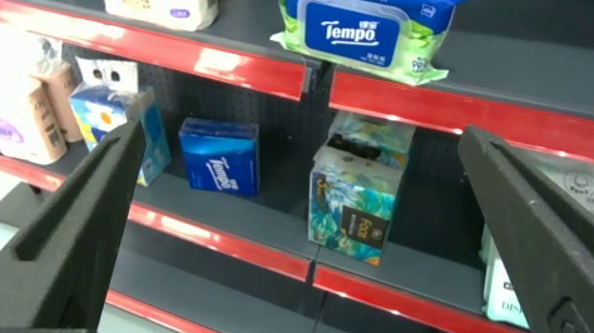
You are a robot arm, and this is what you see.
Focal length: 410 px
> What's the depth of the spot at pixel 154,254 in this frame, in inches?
The estimated depth of the spot at pixel 154,254 from the camera is 51.2 in.
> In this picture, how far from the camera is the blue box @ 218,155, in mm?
The blue box @ 218,155 appears at a camera distance of 793 mm.
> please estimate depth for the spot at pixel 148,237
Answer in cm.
From the viewpoint of this photo, the spot at pixel 148,237 is 134.9 cm away.
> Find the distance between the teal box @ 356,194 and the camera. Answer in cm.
The teal box @ 356,194 lies at roughly 63.1 cm from the camera.
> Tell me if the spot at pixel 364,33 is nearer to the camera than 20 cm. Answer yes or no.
No.
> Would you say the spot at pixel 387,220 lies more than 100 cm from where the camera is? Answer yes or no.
No.
